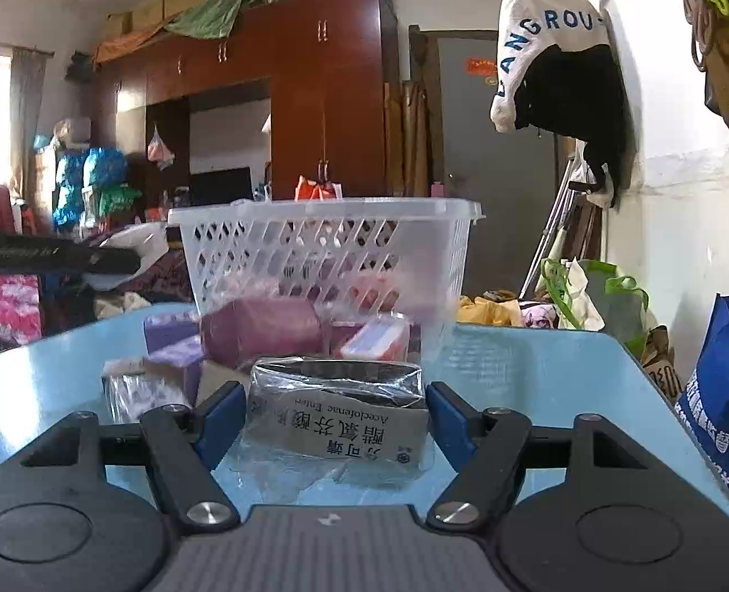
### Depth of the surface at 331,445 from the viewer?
0.12 m

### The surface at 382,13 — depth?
2.29 m

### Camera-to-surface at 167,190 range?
3.13 m

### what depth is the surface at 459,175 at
2.63 m

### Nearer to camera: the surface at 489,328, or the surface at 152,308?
The surface at 489,328

